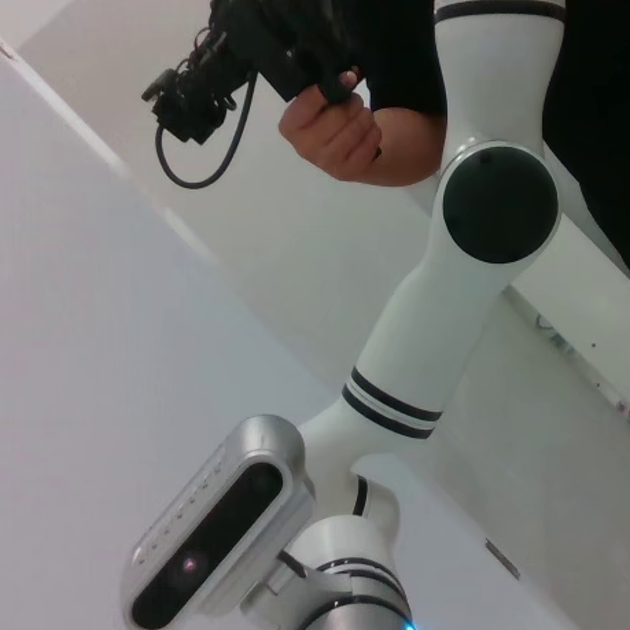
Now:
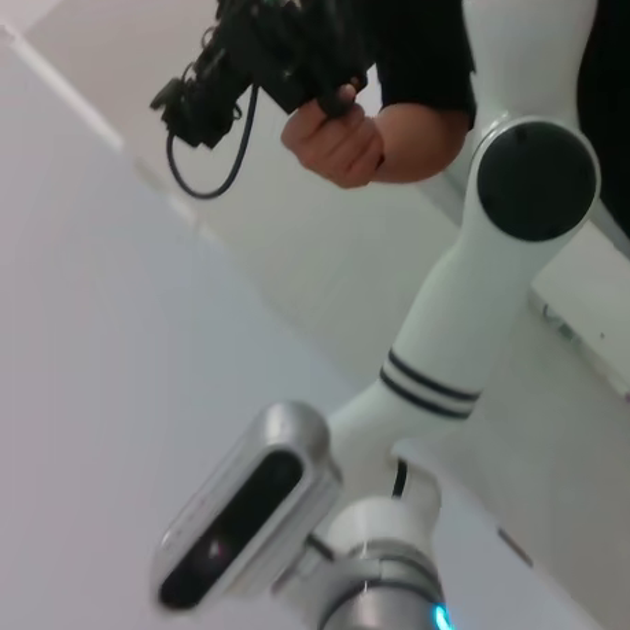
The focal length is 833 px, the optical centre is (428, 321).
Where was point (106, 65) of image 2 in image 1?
[102, 76]
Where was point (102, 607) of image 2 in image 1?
[93, 618]
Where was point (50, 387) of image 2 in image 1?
[42, 401]
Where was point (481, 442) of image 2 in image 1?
[473, 452]
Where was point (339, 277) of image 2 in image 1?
[333, 287]
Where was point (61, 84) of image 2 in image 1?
[55, 102]
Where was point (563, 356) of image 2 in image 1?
[555, 365]
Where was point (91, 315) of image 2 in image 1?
[83, 329]
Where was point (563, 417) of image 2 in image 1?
[555, 427]
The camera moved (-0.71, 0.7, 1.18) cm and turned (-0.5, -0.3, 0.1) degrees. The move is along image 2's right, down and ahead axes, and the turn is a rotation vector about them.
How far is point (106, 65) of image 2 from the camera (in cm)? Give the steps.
Match in image 1: (102, 76)
Lens distortion: small
Without the rotation = (102, 76) rotated by (0.5, 0.3, -0.1) degrees = (106, 69)
Parallax in y = 69 - 65 = 4 px, too small to triangulate
Estimated depth ≈ 184.7 cm
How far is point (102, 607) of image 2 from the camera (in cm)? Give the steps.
Match in image 1: (93, 618)
Lens distortion: small
Without the rotation = (93, 618) rotated by (0.5, 0.3, -0.1) degrees = (100, 610)
Parallax in y = 610 - 607 = 3 px, too small to triangulate
Estimated depth ≈ 71.4 cm
